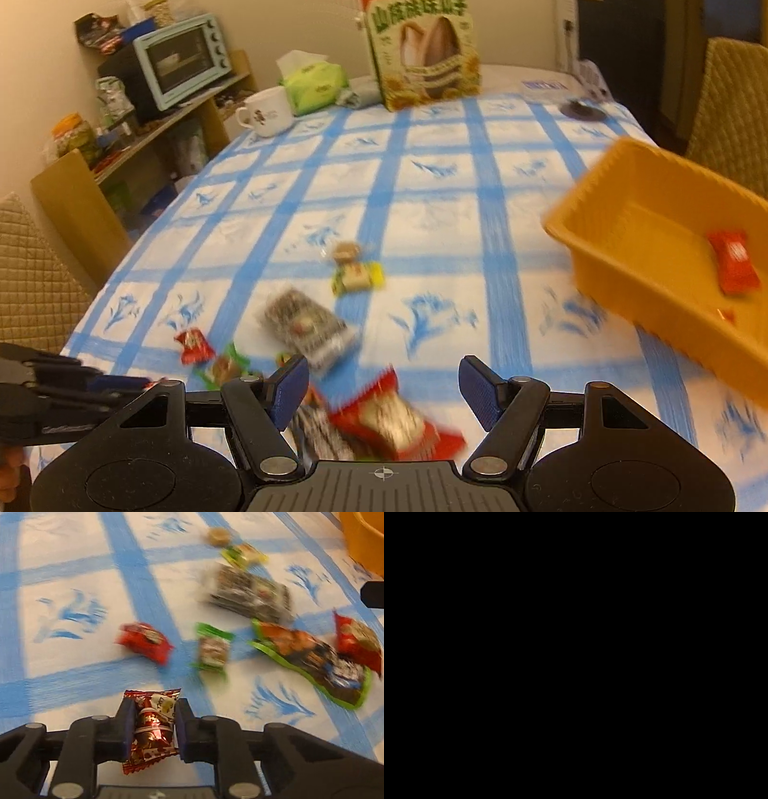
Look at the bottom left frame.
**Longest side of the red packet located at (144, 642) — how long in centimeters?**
3.9

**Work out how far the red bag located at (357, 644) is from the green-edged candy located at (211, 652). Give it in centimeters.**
13.0

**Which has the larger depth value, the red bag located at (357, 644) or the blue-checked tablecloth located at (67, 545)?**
blue-checked tablecloth

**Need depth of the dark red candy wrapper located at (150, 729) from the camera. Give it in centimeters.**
13.2

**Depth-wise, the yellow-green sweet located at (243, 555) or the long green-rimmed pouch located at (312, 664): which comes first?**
long green-rimmed pouch

